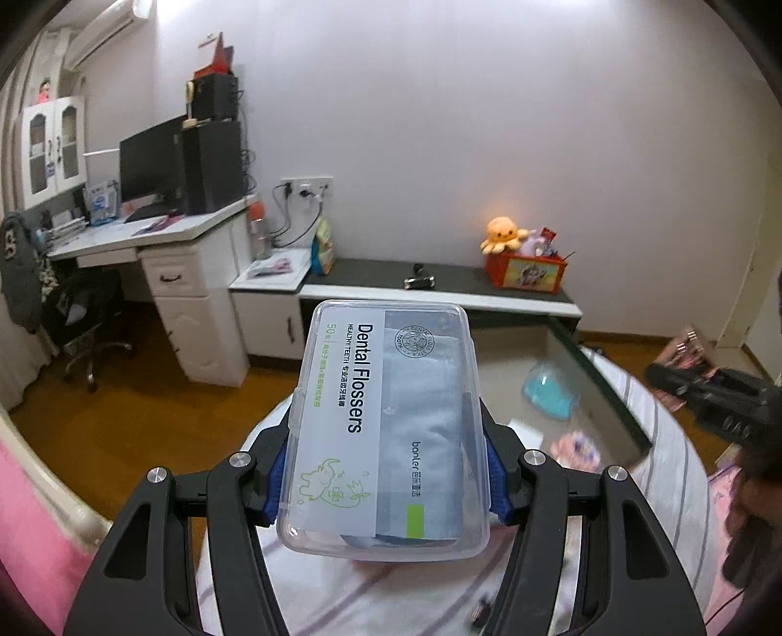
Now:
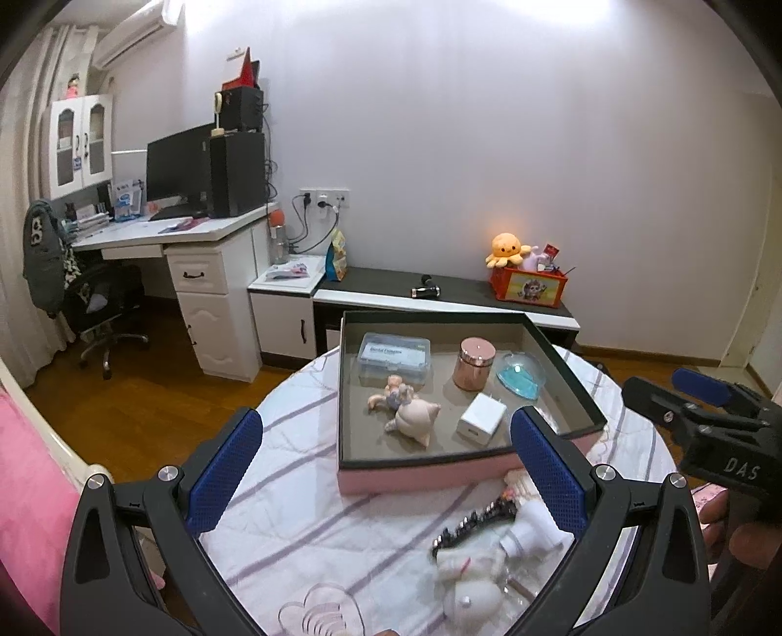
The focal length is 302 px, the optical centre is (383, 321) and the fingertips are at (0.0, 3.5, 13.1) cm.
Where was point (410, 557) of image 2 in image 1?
[447, 630]
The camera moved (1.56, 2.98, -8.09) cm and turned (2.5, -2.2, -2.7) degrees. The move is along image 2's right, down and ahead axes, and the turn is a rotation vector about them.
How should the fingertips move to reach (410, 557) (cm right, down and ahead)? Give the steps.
In image 1: (447, 630)
Lens distortion: too large to triangulate
Depth by eye ≈ 19.0 cm
Right of the camera ≈ 2.2 cm
Down from the camera ≈ 19.2 cm
Offset = (right, down, depth) − fingertips = (2.2, 19.2, 19.0) − (0.0, 3.5, 13.1) = (2.2, 15.7, 5.9) cm
If I closed now, would that point be between the fingertips? no
